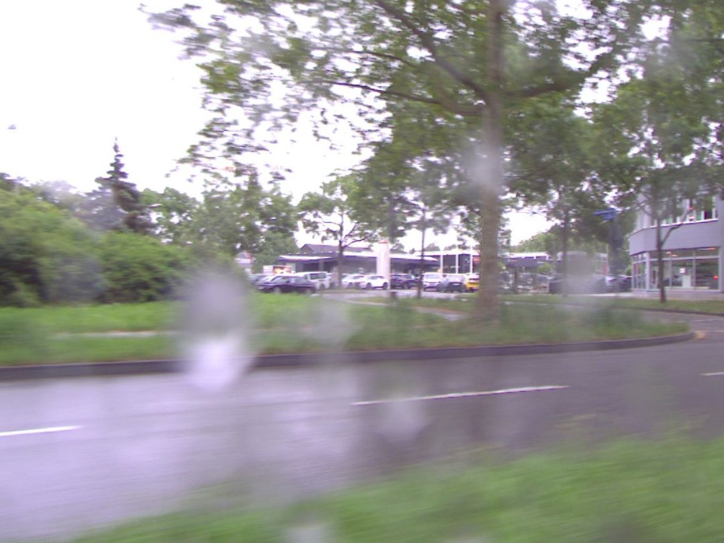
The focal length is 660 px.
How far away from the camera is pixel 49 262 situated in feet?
71.0

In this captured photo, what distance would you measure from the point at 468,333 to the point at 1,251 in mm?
16754

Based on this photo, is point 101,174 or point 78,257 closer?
point 78,257

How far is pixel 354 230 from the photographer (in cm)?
6218

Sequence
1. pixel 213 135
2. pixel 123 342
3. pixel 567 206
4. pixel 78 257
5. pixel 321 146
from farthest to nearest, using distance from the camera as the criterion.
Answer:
1. pixel 567 206
2. pixel 78 257
3. pixel 321 146
4. pixel 213 135
5. pixel 123 342

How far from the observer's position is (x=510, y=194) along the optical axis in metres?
41.8

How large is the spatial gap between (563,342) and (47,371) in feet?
28.5

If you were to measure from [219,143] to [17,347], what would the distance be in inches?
390

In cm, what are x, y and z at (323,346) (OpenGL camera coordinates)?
(-58, -114, -1043)

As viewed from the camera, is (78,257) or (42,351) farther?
(78,257)

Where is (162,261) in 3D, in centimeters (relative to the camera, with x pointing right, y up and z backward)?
(-799, 40, -2698)

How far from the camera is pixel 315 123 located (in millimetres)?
17421

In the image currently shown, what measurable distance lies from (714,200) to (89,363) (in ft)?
146

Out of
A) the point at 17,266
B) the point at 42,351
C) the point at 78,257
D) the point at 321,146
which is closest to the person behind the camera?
the point at 42,351

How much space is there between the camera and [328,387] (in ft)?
35.3

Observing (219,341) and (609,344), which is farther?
(609,344)

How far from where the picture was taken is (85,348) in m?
8.97

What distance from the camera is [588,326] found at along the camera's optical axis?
13336mm

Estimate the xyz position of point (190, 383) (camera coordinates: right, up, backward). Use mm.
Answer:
(-2475, -1571, -9742)

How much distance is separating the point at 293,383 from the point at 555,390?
4560mm

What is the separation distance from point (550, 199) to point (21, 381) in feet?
121

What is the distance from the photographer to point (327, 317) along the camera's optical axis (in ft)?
35.8

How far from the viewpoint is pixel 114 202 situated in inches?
1786
